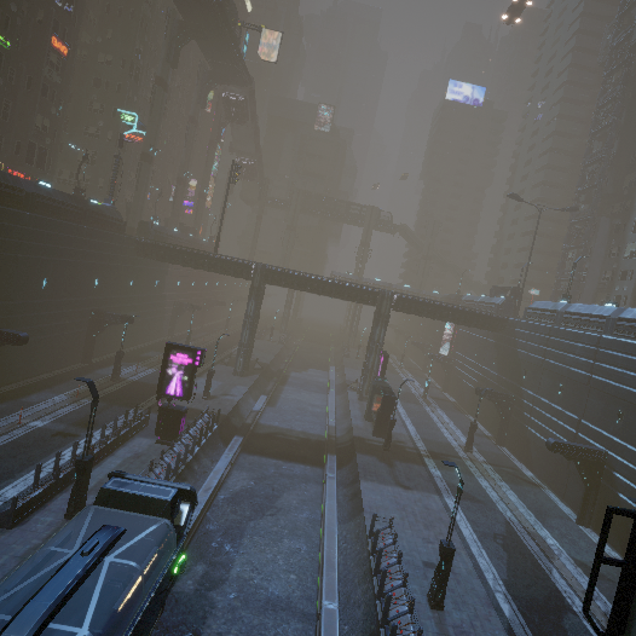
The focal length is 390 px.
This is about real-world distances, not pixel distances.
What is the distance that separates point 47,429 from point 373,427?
23048mm

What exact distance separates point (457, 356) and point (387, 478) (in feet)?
102

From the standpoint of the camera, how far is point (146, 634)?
33.5ft

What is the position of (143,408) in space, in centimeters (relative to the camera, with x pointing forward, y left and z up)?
(2896, 1241, -640)

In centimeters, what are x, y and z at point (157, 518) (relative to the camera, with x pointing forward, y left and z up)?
(1107, 431, -542)

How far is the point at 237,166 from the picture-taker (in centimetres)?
4224

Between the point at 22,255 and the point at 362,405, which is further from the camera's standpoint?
the point at 362,405

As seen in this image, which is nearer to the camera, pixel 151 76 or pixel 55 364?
pixel 55 364

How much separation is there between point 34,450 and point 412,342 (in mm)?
53549

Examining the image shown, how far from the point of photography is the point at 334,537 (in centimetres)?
1897

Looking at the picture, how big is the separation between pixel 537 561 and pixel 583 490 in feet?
23.6

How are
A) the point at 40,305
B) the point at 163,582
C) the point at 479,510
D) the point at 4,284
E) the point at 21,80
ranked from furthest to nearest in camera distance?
the point at 21,80, the point at 40,305, the point at 4,284, the point at 479,510, the point at 163,582

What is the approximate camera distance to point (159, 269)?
4692 cm

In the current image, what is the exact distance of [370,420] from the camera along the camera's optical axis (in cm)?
3529

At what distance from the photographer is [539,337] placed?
3276 cm

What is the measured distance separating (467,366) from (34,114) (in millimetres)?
52774

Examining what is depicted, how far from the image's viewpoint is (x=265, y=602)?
614 inches

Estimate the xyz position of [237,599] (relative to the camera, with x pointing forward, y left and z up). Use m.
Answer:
(15.55, 3.02, -10.77)

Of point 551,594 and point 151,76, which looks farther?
point 151,76

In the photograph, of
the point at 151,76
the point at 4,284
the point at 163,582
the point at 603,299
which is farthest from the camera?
the point at 151,76

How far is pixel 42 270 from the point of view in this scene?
2927 cm

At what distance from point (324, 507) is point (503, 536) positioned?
9.90 m

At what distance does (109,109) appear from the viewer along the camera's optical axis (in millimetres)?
48816
